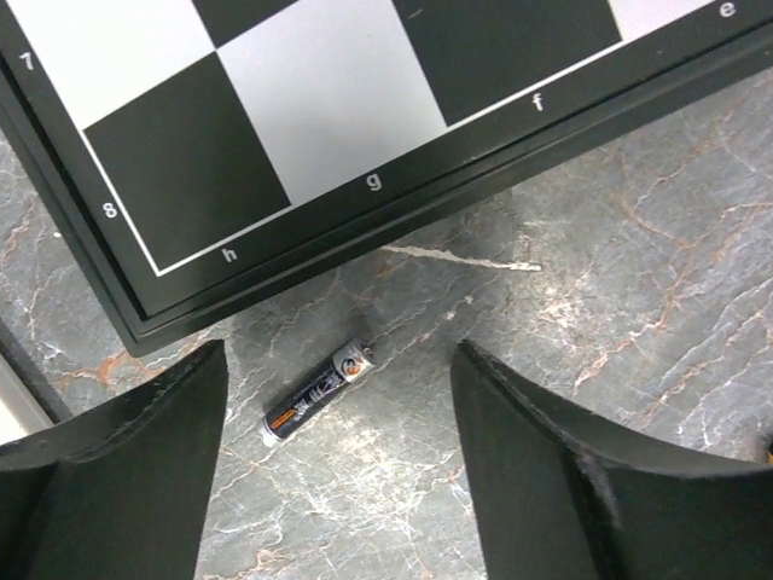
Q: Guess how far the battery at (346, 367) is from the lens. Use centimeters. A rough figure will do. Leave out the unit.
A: 16
